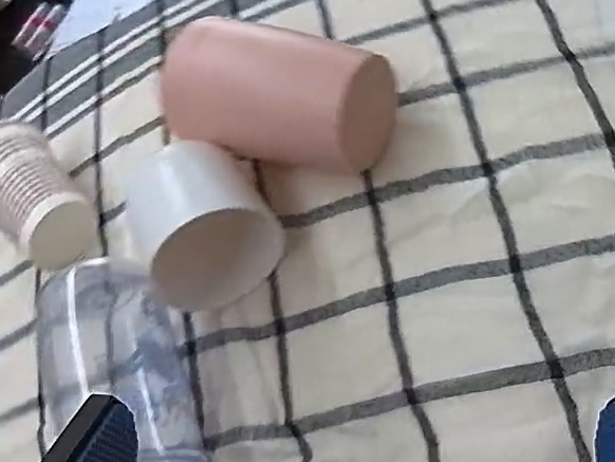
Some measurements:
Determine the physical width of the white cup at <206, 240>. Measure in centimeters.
6.2 centimeters

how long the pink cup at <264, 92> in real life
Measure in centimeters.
12.1 centimeters

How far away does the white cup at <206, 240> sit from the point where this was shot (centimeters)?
29.2 centimeters

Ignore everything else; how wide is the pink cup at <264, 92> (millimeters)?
65 millimeters

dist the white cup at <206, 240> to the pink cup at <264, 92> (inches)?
2.9 inches

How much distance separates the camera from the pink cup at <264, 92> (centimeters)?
30.0 centimeters

